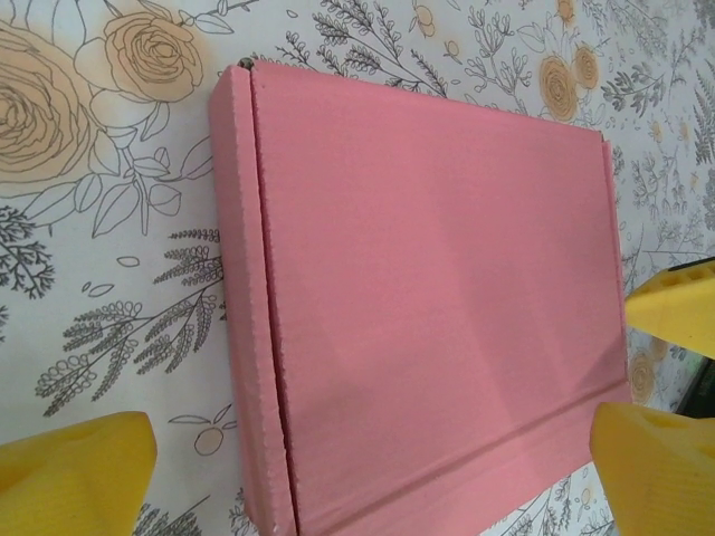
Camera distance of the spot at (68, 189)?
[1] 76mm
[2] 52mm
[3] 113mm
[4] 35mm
[3]
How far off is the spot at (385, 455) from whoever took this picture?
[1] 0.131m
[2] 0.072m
[1]
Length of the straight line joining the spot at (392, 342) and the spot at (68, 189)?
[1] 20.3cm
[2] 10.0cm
[2]
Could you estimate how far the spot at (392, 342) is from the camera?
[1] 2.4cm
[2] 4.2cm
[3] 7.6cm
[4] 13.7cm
[4]
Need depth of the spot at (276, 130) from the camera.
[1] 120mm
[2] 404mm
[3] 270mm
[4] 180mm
[1]
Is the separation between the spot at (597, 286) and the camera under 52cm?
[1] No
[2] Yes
[2]
